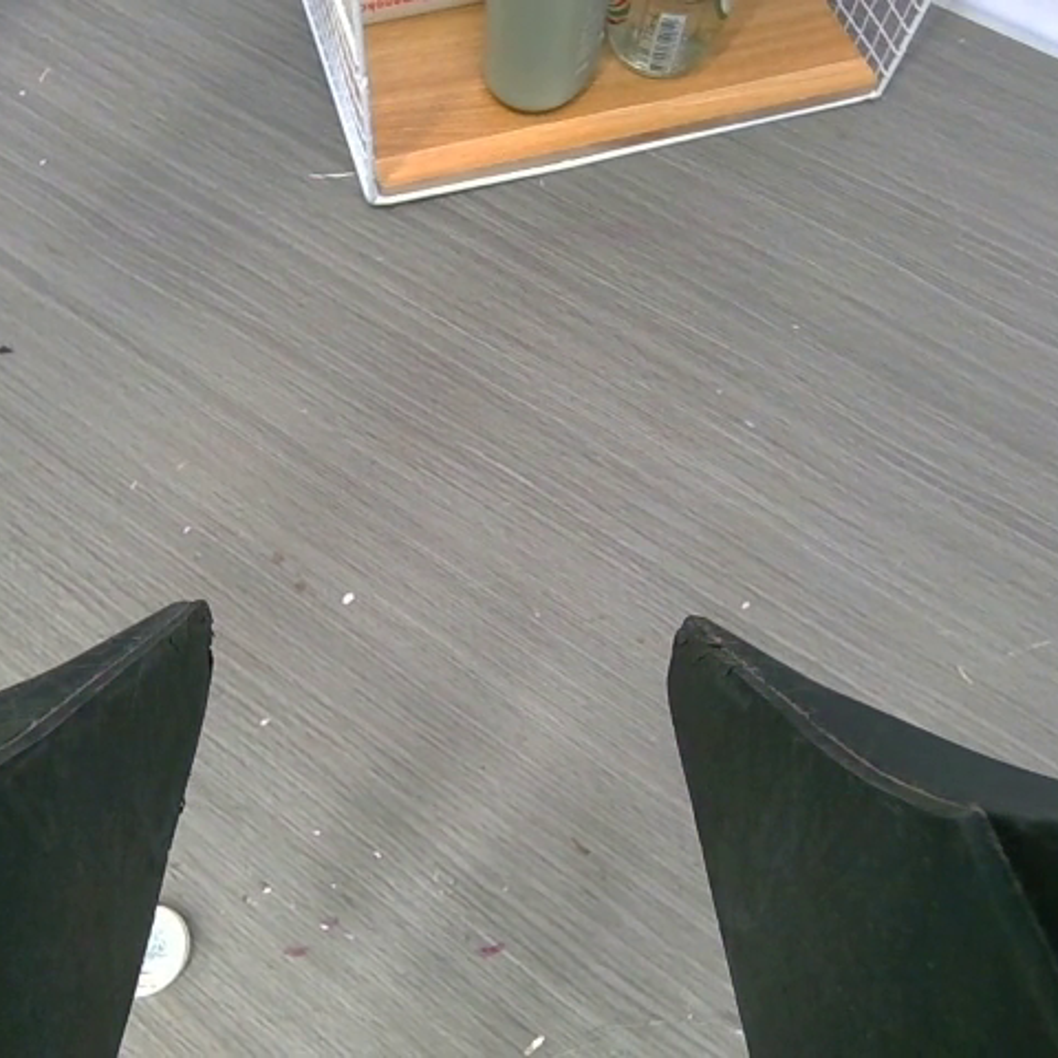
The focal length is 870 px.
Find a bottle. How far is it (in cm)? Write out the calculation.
Pixel: (543, 42)
Endpoints: (486, 56), (598, 56)
Apparent size = 598 - 486 = 112 px
Physical size ≈ 5.8 cm
Depth = focal length * physical size / apparent size = 870 * 5.8 / 112 = 45.1 cm
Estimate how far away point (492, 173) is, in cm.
45.9
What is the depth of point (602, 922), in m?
0.327
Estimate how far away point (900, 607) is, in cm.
37.6
